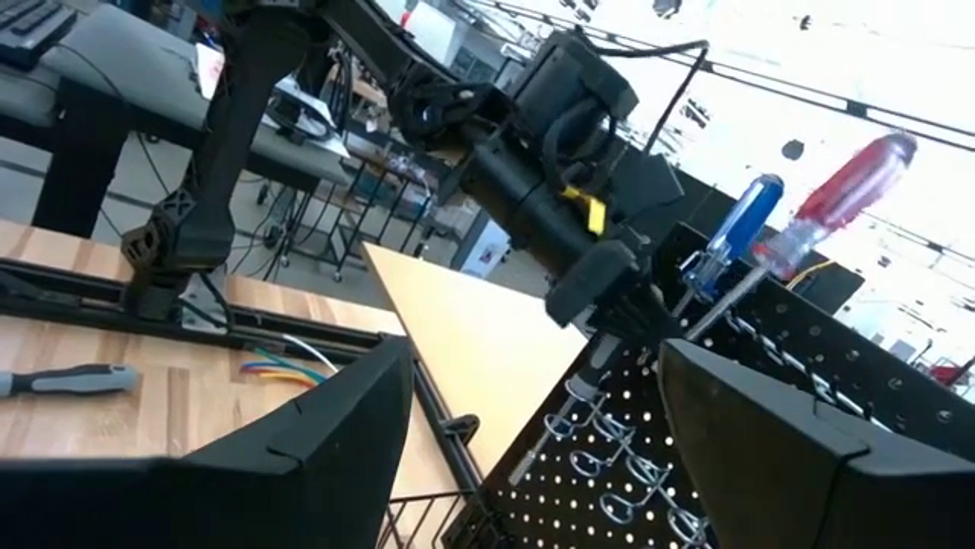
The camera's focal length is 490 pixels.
gripper tip distance to the thin metal shaft located at (x=759, y=272): 28.0 centimetres.
